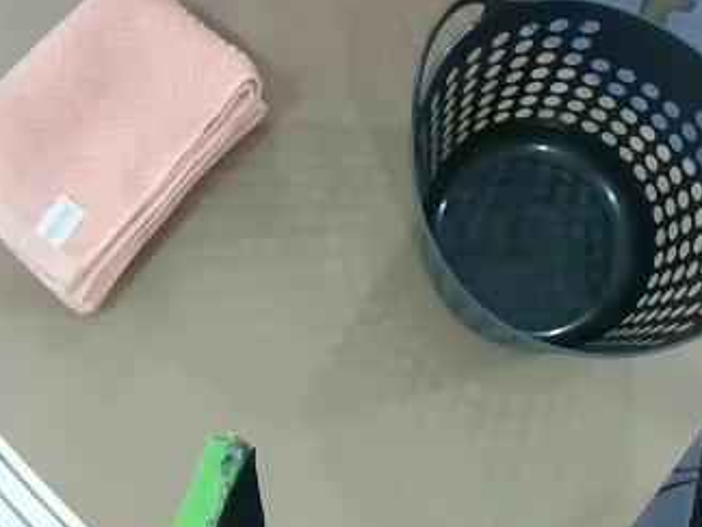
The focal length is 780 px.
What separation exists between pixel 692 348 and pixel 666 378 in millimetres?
38

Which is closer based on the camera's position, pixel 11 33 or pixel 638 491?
pixel 638 491

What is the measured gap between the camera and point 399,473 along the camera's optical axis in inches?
24.54

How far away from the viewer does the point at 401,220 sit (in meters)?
0.667

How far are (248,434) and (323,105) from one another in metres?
0.292

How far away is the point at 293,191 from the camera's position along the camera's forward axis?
67.1cm

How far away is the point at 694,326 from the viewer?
0.464m

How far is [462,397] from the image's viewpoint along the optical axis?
636 millimetres

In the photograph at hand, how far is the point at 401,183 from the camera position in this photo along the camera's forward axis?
2.211 feet

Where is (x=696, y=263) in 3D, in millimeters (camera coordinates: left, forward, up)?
(-256, 544, 0)

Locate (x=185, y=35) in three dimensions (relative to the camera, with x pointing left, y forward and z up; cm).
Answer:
(14.1, 62.9, 18.8)

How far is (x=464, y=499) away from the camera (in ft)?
2.030

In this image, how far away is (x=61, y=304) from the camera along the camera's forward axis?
650mm

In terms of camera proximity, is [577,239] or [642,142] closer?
[642,142]

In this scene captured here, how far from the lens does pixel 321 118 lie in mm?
686

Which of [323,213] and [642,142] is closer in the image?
[642,142]

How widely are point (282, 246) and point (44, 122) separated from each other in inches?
9.04

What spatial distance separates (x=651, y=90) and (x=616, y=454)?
305 mm

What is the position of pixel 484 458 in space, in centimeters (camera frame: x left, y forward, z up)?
(-10.7, 62.6, -16.1)

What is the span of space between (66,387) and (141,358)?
72 millimetres

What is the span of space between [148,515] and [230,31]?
0.432m
